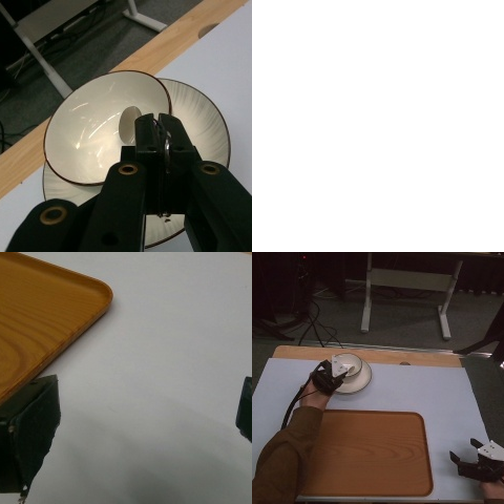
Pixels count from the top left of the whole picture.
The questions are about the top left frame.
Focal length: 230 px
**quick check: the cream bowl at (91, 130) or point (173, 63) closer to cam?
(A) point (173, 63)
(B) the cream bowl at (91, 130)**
(B)

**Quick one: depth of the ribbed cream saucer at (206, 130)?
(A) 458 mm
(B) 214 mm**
(B)

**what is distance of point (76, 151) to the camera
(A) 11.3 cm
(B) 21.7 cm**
(B)

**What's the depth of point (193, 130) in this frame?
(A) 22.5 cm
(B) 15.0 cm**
(A)

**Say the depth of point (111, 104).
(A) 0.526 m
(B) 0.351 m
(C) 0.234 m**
(C)

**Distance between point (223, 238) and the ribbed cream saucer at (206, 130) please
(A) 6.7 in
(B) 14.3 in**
(A)

